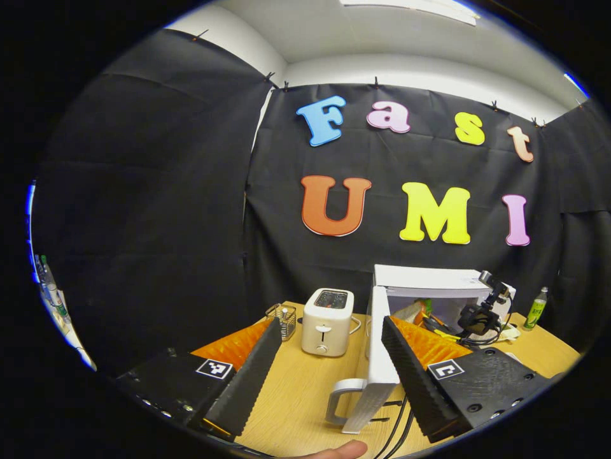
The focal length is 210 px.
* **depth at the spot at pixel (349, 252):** 32.2 in
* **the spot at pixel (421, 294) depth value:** 14.4 in
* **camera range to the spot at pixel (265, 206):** 35.5 in
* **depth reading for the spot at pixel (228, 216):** 32.8 in
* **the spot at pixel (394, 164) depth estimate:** 31.7 in
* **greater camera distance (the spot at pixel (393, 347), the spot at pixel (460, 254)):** the spot at pixel (460, 254)
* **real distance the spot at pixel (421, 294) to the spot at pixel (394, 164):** 26.7 in
